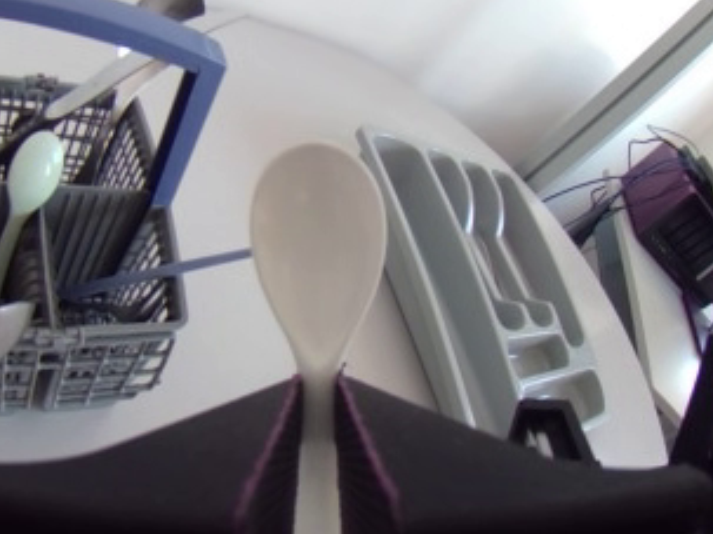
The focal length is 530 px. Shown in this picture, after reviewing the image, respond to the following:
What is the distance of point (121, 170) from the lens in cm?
28.2

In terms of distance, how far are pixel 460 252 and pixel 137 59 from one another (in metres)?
0.395

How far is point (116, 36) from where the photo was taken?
0.155 m

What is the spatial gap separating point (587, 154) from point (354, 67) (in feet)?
1.383

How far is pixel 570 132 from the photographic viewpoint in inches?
33.37

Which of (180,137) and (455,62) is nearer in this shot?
(180,137)

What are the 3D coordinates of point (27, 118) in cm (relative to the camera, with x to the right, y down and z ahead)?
(-17.4, -7.9, 23.7)

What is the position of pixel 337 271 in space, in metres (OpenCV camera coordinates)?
(-0.004, 0.001, 0.101)

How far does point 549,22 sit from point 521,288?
1.928 feet

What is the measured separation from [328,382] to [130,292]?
189mm

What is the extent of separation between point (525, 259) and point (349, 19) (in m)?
0.430

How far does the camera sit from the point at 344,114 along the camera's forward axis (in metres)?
0.648

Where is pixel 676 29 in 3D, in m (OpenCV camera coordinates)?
(0.521, -0.371, 0.682)

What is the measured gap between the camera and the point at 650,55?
2.370 ft

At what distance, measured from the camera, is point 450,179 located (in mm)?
622

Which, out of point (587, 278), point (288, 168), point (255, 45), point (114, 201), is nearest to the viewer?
point (288, 168)

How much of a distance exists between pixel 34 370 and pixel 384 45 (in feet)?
2.509

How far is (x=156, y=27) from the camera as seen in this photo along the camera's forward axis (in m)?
0.165

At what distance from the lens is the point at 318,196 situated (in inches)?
3.98

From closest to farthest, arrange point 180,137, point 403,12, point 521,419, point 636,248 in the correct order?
point 521,419 < point 180,137 < point 403,12 < point 636,248

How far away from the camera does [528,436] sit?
0.173 metres

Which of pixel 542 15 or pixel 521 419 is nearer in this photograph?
pixel 521 419

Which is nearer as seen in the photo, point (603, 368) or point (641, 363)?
point (603, 368)
